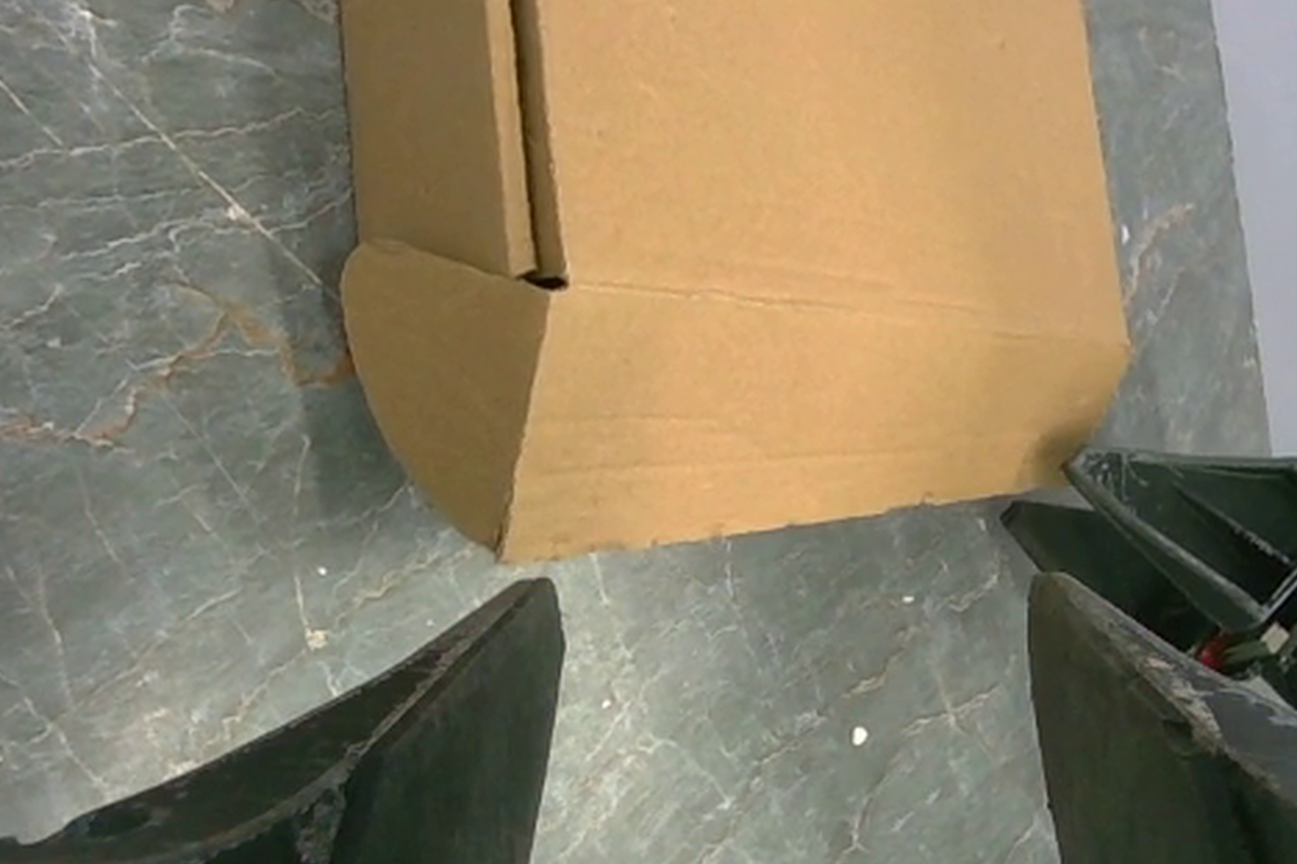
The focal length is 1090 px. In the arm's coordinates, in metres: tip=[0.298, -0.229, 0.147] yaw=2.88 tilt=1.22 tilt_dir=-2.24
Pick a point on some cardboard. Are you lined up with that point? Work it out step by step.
Cardboard: pixel (734, 193)
Going straight down, the gripper lands at: (328, 618)
Gap right in the picture: about 0.054 m
Gap up in the picture: about 0.095 m
Picture right, in the arm's axes = (cos(yaw), sin(yaw)) = (cos(2.88), sin(2.88)) = (-0.966, 0.259)
Picture up, in the arm's axes = (-sin(yaw), cos(yaw)) = (-0.259, -0.966)
Move = gap right * picture right + gap up * picture up = 0.054 * (-0.966, 0.259) + 0.095 * (-0.259, -0.966) = (-0.077, -0.078) m
Goal = tip + move = (0.298, -0.229) + (-0.077, -0.078) = (0.221, -0.307) m
Length of the move = sqrt((-0.077)^2 + (-0.078)^2) = 0.110 m
Lined up (within 0.02 m)? 0.110 >= 0.02, so no
